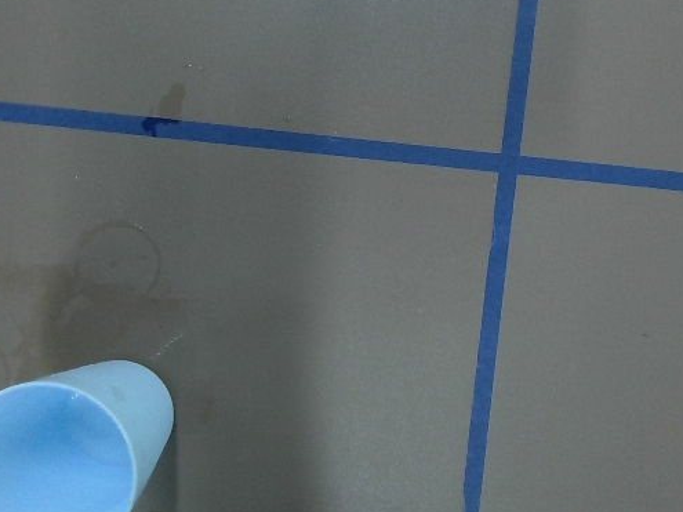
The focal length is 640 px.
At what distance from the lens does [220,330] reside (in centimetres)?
34.4

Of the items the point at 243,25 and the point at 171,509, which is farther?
the point at 171,509

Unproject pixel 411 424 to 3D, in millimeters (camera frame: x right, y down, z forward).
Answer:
(38, 90, 345)

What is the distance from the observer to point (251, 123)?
333 mm

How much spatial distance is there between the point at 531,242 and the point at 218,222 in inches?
6.53

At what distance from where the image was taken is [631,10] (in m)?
0.32

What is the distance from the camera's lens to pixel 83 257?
1.125ft

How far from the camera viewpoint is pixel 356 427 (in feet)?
1.13

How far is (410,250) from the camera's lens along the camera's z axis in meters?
0.34

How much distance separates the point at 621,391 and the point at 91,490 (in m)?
0.28

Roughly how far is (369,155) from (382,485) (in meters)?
0.18

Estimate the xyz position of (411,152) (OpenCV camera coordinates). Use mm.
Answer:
(37, -54, 331)

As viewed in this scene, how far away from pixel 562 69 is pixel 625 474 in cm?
22.1

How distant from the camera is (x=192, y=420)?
13.74 inches

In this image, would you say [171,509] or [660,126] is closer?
[660,126]

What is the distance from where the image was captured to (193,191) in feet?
1.11

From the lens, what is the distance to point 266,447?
349 mm

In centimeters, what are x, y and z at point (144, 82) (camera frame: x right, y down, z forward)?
(-10.2, -9.0, 33.3)

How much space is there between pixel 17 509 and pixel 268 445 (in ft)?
0.39

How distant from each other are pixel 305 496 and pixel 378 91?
22.0 cm
